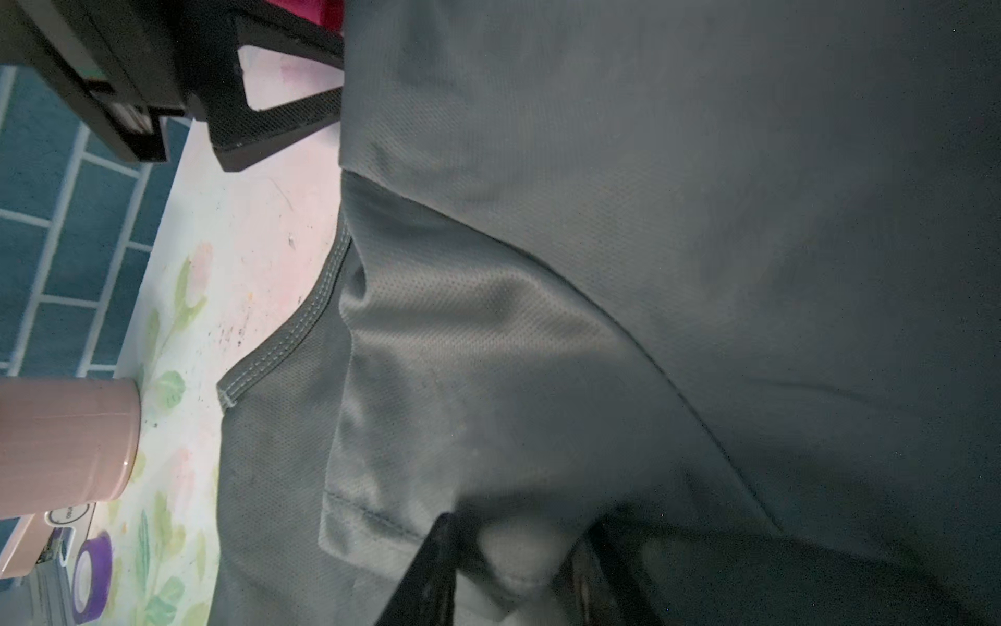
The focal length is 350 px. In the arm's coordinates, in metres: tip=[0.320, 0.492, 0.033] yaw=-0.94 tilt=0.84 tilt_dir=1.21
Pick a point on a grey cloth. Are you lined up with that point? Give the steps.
Grey cloth: pixel (662, 309)
Going straight down, the gripper lands at: (504, 526)
Gap right in the picture: about 0.044 m
Gap up in the picture: about 0.051 m
Picture right, in the arm's axes = (cos(yaw), sin(yaw)) = (cos(-0.94), sin(-0.94)) = (0.590, -0.808)
Picture up, in the arm's axes = (-sin(yaw), cos(yaw)) = (0.808, 0.590)
Move = gap right * picture right + gap up * picture up = 0.044 * (0.590, -0.808) + 0.051 * (0.808, 0.590) = (0.067, -0.005) m
New position = tip + move = (0.320, 0.492) + (0.067, -0.005) = (0.387, 0.487) m
Distance to move = sqrt(0.067^2 + (-0.005)^2) = 0.067 m
Lined up (within 0.02 m)? 0.067 >= 0.02, so no
